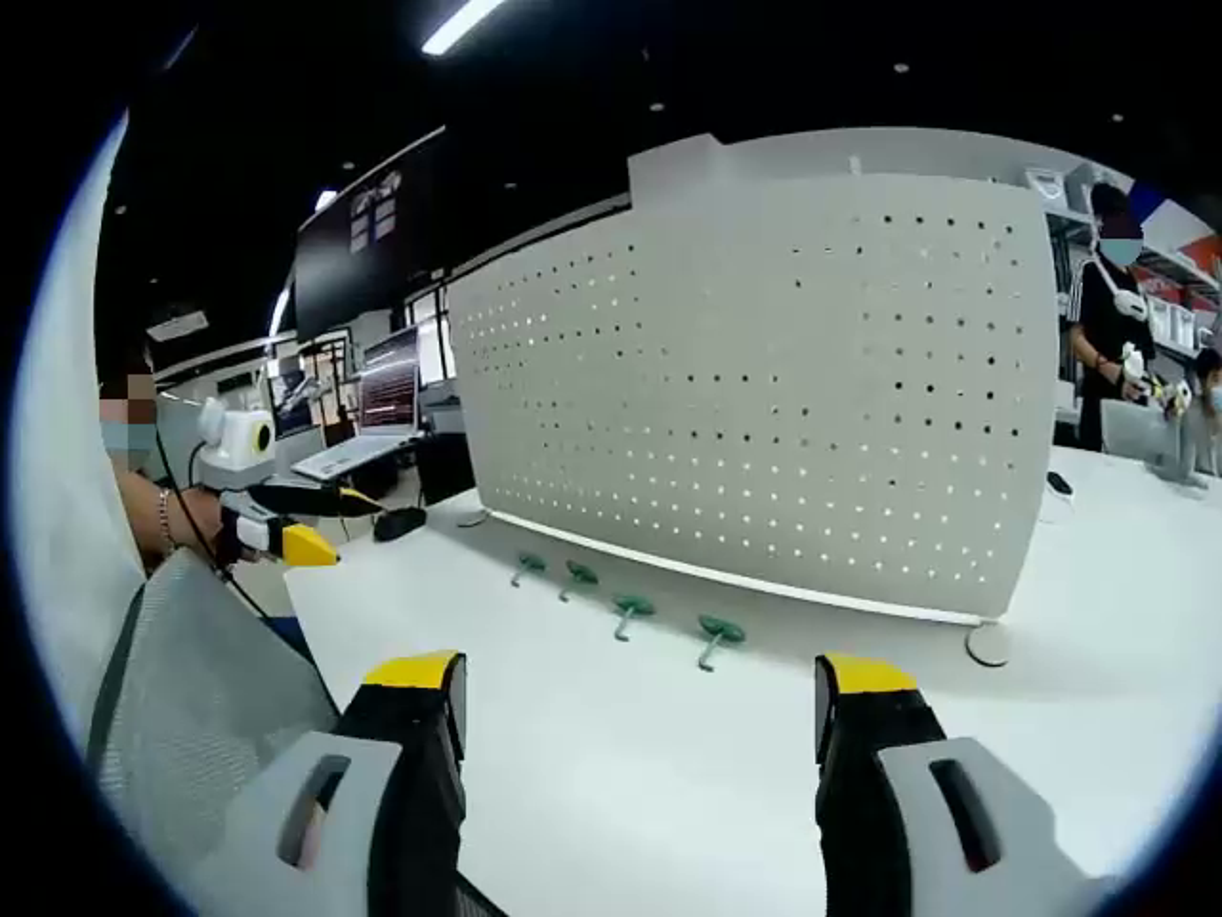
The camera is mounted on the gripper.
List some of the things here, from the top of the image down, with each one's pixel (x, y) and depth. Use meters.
wall-mounted black screen: [379, 241], 0.634 m
laptop: [388, 381], 0.838 m
white pegboard: [842, 384], 0.279 m
black computer mouse: [394, 524], 0.576 m
green hook: [581, 575], 0.429 m
green hook: [629, 606], 0.367 m
green hook: [718, 629], 0.316 m

